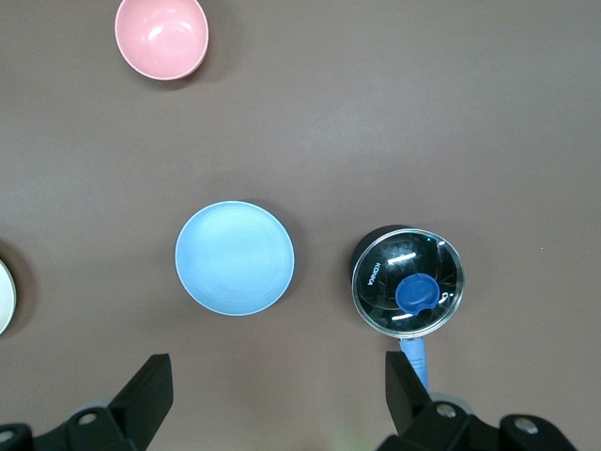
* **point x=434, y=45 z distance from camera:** 0.571 m
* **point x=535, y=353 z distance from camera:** 0.654 m
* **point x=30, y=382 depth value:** 0.666 m
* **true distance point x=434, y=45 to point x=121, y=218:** 0.588 m
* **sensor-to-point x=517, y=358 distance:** 0.656 m
